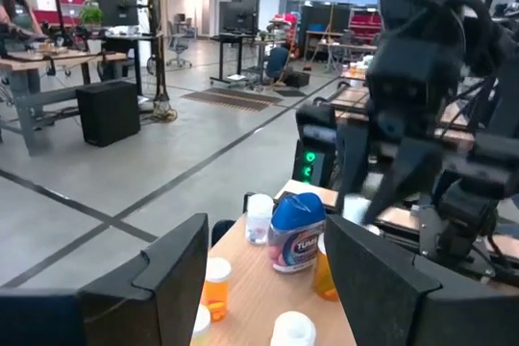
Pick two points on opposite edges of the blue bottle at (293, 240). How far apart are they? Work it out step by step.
Actual size ~ 9.5 cm
Edge pixels: (286, 272), (305, 193)
Size in the image = sqrt((305 - 286)**2 + (272 - 193)**2) = 81 px
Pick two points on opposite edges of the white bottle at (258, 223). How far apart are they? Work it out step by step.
Actual size ~ 6.8 cm
Edge pixels: (257, 244), (261, 194)
Size in the image = sqrt((261 - 257)**2 + (244 - 194)**2) = 50 px
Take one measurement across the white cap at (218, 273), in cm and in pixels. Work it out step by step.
Actual size ~ 2.3 cm
Edge pixels: (218, 258), (218, 282)
Size in the image = 282 - 258 = 24 px
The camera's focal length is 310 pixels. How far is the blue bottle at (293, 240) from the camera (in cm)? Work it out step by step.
Depth = focal length * actual size / size in the image = 310 * 9.5 / 81 = 36.4 cm
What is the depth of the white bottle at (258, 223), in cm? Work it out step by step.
Depth = focal length * actual size / size in the image = 310 * 6.8 / 50 = 42.2 cm
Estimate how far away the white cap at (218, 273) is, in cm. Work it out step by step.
Depth = focal length * actual size / size in the image = 310 * 2.3 / 24 = 29.7 cm
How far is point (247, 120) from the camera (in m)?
4.15
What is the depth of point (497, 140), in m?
0.25
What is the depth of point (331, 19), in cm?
492.4
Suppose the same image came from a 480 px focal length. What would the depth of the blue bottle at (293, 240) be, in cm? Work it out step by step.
Depth = focal length * actual size / size in the image = 480 * 9.5 / 81 = 56.3 cm
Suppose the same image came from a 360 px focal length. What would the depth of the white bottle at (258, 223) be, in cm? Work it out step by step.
Depth = focal length * actual size / size in the image = 360 * 6.8 / 50 = 49.0 cm
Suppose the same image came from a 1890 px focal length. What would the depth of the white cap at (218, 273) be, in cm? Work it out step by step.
Depth = focal length * actual size / size in the image = 1890 * 2.3 / 24 = 181.1 cm
